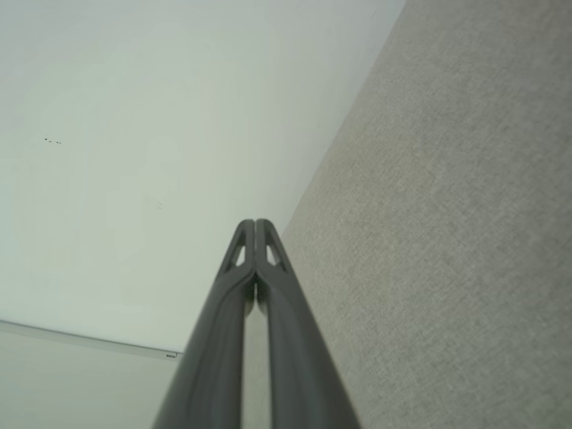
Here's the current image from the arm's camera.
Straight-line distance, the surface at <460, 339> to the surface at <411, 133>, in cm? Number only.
15.7
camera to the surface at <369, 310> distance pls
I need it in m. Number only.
0.234
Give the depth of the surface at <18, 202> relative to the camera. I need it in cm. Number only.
60.4
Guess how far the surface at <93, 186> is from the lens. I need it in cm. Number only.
62.9
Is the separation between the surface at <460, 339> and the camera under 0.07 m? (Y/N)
N
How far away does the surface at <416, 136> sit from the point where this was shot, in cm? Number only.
24.1
